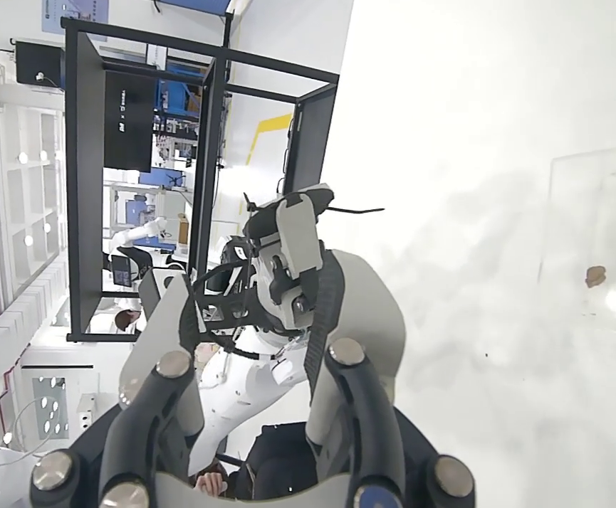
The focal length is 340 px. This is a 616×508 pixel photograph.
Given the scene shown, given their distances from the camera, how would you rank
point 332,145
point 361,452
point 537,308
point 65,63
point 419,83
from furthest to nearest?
point 65,63 > point 332,145 > point 419,83 > point 537,308 > point 361,452

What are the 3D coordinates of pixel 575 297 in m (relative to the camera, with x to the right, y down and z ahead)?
(0.173, 0.029, 0.234)

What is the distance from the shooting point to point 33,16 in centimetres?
286.7

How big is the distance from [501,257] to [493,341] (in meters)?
0.067

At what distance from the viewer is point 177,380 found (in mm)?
79

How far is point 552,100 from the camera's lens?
0.253 m

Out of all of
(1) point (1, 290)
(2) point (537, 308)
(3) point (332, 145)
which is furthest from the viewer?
(1) point (1, 290)

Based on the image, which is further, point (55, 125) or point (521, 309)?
point (55, 125)

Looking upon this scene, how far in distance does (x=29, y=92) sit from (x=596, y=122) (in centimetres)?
541.4

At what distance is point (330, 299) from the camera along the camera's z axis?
10.1cm

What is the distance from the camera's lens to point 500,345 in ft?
0.920

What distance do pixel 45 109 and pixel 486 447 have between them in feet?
17.839

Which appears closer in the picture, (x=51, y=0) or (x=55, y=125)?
(x=51, y=0)

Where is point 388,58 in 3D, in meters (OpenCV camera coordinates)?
(0.101, -0.244, 0.438)

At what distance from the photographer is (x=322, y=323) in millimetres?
98

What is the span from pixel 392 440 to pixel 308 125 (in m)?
1.135

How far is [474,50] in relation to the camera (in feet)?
1.040

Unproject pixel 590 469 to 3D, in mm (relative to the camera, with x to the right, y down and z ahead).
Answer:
(174, 133, 215)

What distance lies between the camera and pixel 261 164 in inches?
117.89

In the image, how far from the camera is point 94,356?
441.3cm

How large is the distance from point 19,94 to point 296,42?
3.775 meters

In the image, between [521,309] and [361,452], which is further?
[521,309]

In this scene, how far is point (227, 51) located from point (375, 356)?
2.983ft
